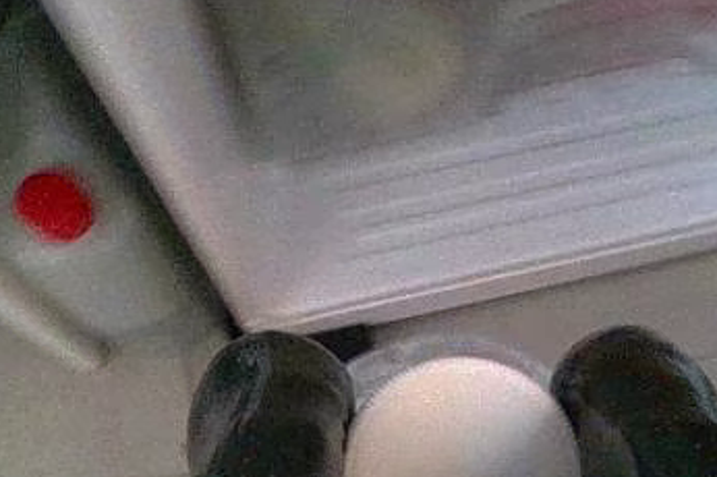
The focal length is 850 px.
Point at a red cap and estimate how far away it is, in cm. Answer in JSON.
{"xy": [50, 202], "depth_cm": 47.7}
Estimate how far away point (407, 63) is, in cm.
56.4
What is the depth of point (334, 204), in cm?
63.8
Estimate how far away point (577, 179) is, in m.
0.64
